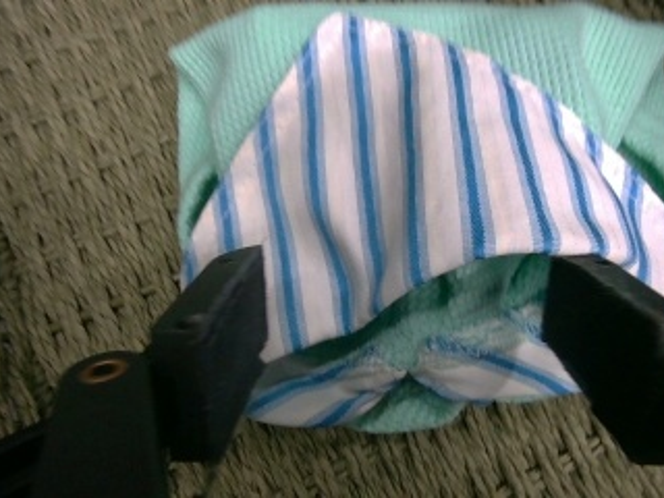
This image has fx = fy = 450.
- The spot at pixel column 646, row 32 nearer to the lens than the striped cloth near column 426, row 198? True or false?
- false
- So how far away from us is the spot at pixel column 131, row 198 in this picture? Roughly is fine.
- about 162 mm
- please estimate depth for the spot at pixel column 420, row 40
Roughly is fine.
- about 102 mm
- Is it more than 160 mm from the camera to the spot at pixel column 216, row 270? True or false?
- false
